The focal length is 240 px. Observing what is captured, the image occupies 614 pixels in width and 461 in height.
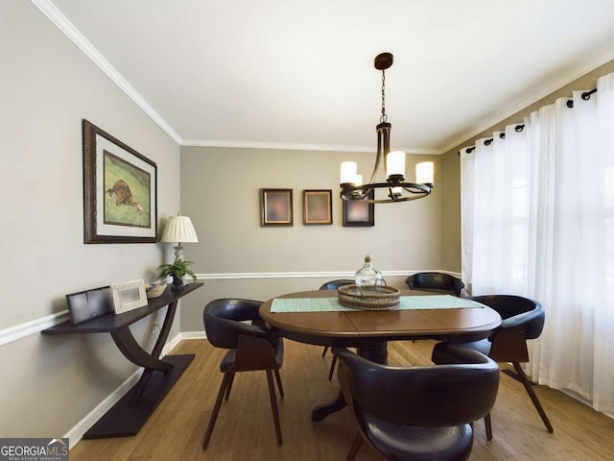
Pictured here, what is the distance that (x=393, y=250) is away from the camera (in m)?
3.22

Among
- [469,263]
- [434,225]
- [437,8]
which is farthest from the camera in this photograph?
[434,225]

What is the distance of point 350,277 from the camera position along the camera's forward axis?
10.2 ft

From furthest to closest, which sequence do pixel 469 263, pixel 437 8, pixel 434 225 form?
pixel 434 225 → pixel 469 263 → pixel 437 8

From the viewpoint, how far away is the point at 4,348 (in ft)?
3.45

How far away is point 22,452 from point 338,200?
3.03 meters

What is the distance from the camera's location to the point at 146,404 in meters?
1.72

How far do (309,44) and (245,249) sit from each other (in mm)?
2209

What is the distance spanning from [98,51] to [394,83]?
6.85ft

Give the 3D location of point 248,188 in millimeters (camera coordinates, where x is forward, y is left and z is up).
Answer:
(3002, 737, 530)

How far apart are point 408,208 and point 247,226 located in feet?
7.11

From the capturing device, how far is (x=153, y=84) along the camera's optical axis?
1.88 m

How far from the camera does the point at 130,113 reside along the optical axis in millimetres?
1972

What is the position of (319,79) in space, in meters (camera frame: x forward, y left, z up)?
(1.83, -0.10, 1.17)

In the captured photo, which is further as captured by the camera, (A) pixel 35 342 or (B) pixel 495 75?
(B) pixel 495 75

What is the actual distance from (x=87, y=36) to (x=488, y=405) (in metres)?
2.73

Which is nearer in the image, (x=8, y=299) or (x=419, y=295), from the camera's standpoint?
(x=8, y=299)

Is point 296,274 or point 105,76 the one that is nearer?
point 105,76

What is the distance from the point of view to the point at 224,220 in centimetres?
297

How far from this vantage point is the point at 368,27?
1378mm

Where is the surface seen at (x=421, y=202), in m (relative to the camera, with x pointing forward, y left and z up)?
(3.27, -1.59, 0.39)

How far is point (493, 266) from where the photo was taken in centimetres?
240

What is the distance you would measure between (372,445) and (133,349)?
159 cm
